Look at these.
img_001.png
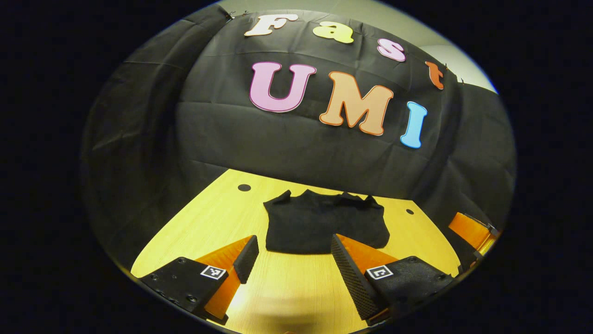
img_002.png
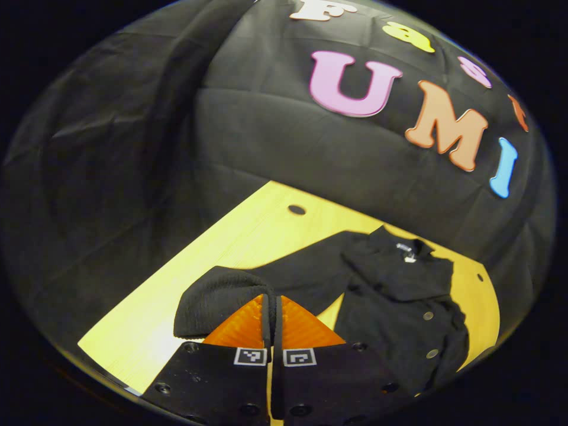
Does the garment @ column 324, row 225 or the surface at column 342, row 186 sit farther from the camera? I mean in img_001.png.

the surface at column 342, row 186

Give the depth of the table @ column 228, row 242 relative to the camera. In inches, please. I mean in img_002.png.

approximately 12.3 in

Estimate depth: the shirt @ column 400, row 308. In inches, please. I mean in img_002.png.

approximately 9.1 in

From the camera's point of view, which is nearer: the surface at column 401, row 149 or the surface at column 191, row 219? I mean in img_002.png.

the surface at column 401, row 149

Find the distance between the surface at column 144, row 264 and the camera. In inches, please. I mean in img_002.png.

approximately 20.4 in

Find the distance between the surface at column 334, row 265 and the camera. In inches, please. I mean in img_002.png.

approximately 12.1 in

